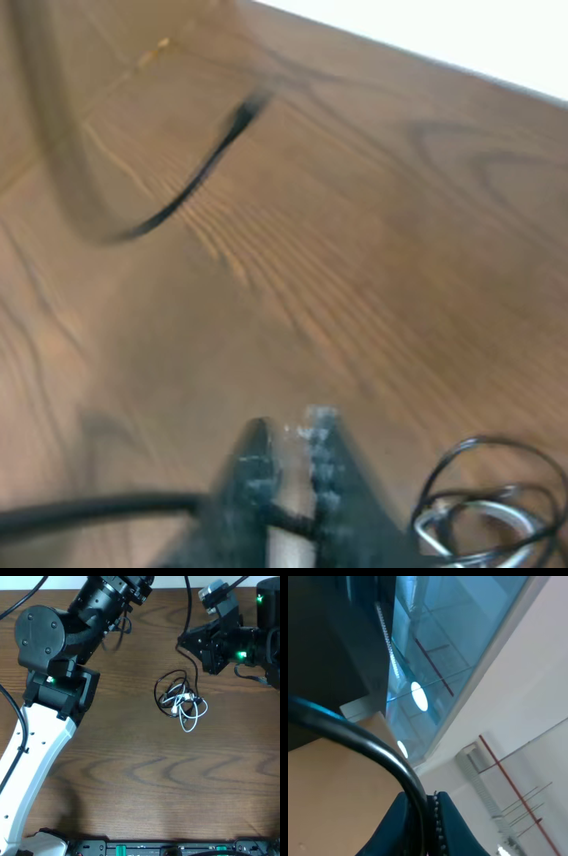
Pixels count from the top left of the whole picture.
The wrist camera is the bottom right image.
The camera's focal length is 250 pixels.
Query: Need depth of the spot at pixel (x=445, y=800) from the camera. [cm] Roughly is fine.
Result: 8 centimetres
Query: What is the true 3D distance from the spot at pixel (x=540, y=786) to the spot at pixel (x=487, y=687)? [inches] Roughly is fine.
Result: 70 inches
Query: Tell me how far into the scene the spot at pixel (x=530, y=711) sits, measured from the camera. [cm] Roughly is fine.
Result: 242 centimetres
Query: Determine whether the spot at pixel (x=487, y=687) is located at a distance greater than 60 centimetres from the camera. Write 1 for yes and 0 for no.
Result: 1
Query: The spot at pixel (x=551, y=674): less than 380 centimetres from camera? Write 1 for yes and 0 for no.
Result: 1
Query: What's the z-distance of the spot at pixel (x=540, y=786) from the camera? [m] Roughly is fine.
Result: 2.72 metres
